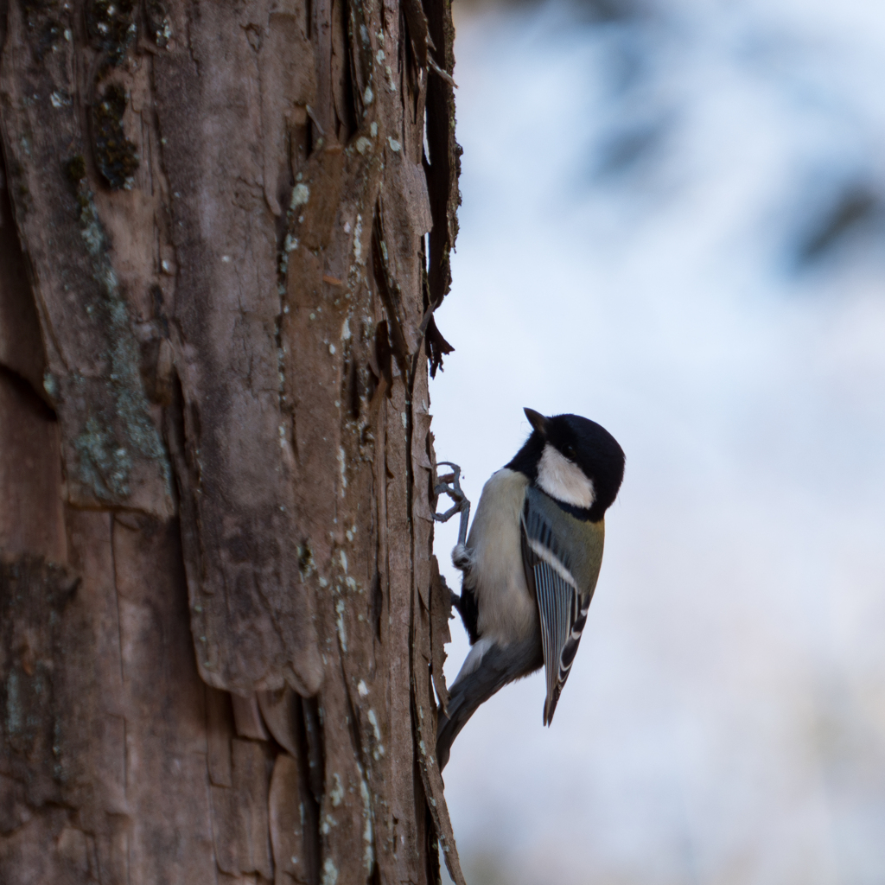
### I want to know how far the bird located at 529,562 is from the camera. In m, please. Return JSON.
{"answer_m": 0.427}

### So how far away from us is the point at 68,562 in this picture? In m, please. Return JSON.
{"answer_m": 0.236}

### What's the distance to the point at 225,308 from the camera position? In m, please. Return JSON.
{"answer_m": 0.244}

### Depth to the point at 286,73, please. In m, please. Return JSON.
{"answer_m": 0.253}

